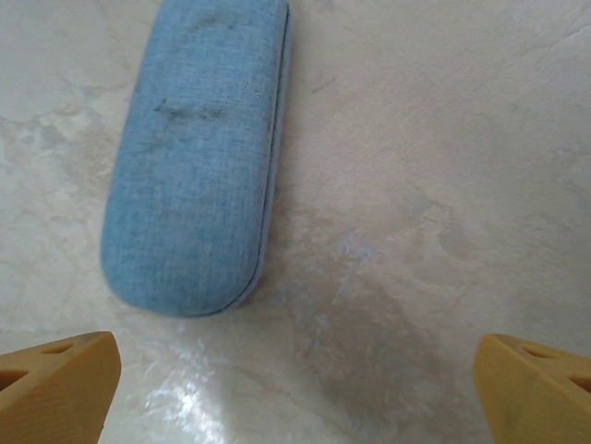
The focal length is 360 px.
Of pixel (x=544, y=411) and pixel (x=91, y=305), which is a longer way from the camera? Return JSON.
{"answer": "pixel (x=91, y=305)"}
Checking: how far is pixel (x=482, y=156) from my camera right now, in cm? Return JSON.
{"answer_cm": 15}
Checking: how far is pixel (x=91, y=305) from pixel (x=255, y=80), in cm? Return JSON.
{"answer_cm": 12}
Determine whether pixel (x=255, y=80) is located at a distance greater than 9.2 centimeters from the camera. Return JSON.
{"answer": true}
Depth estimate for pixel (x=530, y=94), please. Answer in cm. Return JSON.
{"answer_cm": 15}
